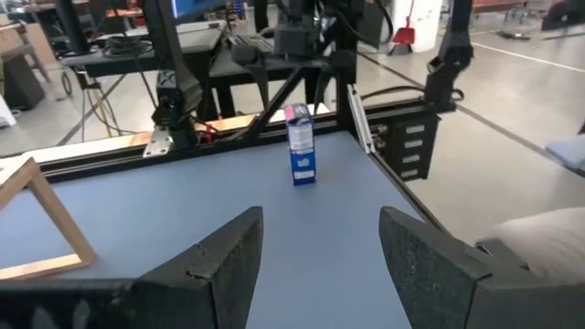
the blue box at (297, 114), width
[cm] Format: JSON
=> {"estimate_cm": 3.9}
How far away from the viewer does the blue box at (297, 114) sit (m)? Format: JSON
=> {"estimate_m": 0.470}
